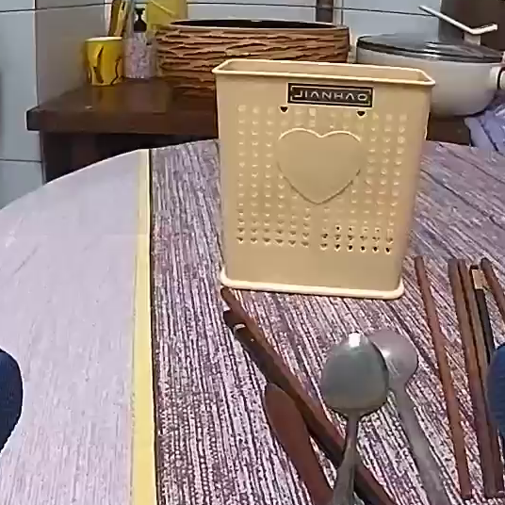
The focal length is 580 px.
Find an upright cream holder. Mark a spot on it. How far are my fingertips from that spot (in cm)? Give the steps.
Where the fingertips would meet: pixel (255, 332), depth: about 13.1 cm
Upright cream holder: pixel (318, 182), depth: about 37.6 cm
Forward = object depth - fingertip depth = 37.6 - 13.1 = 24.5 cm
Right of the fingertips: about 4.1 cm
Down from the fingertips: about -3.4 cm
Total distance = sqrt(forward^2 + right^2 + down^2) = sqrt(24.5^2 + 4.1^2 + (-3.4)^2) = 25.1 cm
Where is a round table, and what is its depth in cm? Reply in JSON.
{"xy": [30, 301], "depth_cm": 37.5}
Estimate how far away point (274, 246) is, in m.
0.398
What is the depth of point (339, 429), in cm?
27.1
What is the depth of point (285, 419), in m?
0.269
